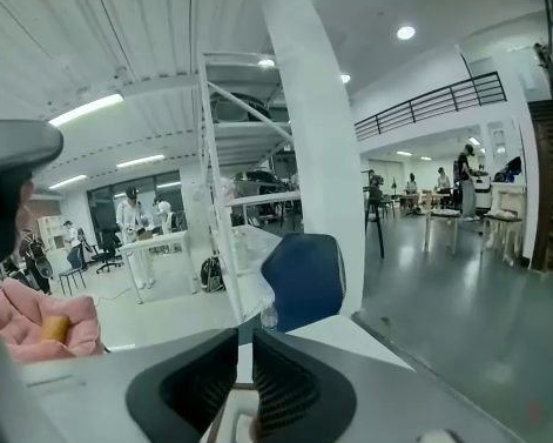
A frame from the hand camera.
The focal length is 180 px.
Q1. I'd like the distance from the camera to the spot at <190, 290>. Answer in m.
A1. 2.116 meters

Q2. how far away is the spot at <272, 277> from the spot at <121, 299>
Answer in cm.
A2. 266.4 centimeters

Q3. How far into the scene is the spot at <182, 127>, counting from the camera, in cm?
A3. 335.2 centimeters

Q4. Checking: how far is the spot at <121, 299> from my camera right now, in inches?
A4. 74.3 inches

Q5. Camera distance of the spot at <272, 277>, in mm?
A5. 822 millimeters

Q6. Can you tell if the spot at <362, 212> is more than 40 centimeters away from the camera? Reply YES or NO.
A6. YES

